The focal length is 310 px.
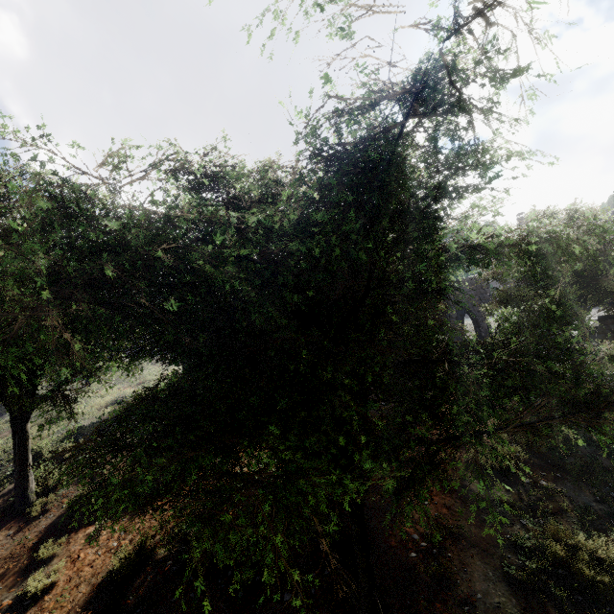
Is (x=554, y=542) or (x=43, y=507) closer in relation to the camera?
(x=554, y=542)

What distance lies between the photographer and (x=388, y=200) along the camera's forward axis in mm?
2221

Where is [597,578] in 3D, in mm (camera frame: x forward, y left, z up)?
(4844, -4579, -4291)

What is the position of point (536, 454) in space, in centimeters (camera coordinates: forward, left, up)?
(776, -581, -372)

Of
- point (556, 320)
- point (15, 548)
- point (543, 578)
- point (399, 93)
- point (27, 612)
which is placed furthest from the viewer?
point (15, 548)

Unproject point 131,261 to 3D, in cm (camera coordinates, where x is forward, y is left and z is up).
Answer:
(224, 128, 33)

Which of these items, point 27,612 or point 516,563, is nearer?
point 516,563

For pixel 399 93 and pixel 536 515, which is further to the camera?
pixel 536 515

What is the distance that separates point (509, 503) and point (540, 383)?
503 cm

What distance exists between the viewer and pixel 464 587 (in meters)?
5.00

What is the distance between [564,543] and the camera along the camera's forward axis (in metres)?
5.59

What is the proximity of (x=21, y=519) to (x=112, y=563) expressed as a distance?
395cm

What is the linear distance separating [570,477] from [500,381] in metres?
5.98

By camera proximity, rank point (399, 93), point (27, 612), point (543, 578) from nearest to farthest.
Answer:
point (399, 93), point (543, 578), point (27, 612)

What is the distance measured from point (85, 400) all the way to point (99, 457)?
1667cm

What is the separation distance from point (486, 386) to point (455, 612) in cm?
418

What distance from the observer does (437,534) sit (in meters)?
2.98

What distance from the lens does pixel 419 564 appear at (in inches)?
210

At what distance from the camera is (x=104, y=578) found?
6.37 metres

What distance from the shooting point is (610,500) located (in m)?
6.30

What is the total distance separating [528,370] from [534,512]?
516cm

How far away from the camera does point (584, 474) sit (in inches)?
280

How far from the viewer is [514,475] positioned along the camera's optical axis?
7125 mm
